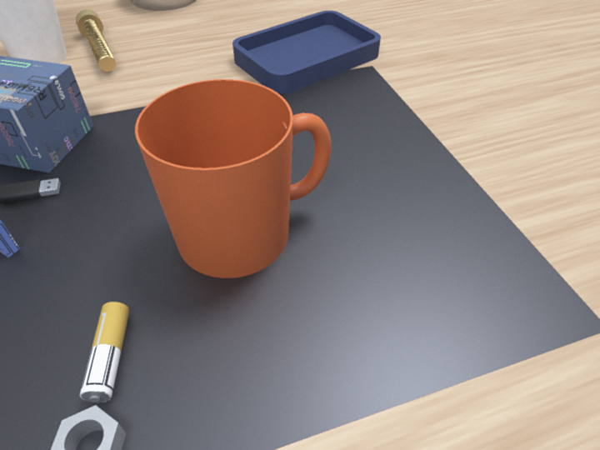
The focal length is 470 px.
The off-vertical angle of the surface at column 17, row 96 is 90°.
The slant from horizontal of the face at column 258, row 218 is 87°.
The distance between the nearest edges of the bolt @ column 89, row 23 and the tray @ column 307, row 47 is 110 mm.
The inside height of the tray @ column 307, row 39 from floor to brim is 13 mm.
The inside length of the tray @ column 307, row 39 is 118 mm.
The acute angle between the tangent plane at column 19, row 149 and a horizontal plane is 90°.
